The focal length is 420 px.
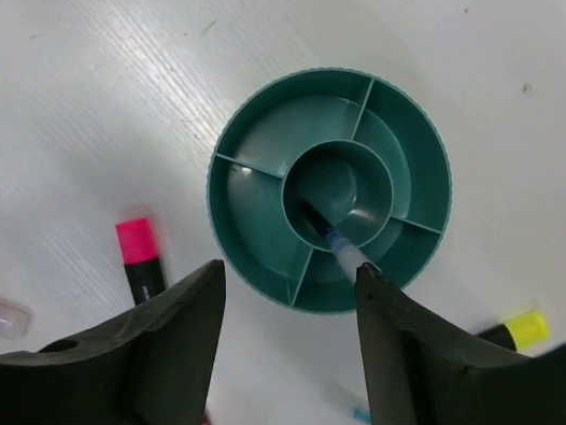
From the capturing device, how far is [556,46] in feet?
1.12

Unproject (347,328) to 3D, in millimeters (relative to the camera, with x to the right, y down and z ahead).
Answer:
(55, 99, 357)

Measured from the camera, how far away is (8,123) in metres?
0.34

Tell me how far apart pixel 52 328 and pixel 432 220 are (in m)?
0.31

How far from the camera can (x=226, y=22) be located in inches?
13.15

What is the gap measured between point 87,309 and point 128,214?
0.280ft

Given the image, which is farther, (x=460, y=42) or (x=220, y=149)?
(x=460, y=42)

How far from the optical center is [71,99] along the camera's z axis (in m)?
0.34

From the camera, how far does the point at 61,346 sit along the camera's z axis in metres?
0.08

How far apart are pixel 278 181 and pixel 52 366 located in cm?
27.2

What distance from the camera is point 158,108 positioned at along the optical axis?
0.34m

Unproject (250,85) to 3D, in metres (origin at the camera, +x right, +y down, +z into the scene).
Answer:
(-0.026, -0.101, 0.339)

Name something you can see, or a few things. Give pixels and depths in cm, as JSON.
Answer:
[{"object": "yellow-capped highlighter", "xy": [517, 329], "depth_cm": 34.9}, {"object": "thin blue pen", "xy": [333, 243], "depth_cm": 21.9}, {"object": "organizer", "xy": [246, 204], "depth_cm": 32.4}]

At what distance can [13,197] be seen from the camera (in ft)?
1.12

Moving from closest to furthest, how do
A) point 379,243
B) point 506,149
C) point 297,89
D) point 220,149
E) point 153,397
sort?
point 153,397, point 220,149, point 297,89, point 379,243, point 506,149

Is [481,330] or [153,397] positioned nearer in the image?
[153,397]

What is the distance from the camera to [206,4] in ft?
1.09

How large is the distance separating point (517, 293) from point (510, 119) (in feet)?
0.49
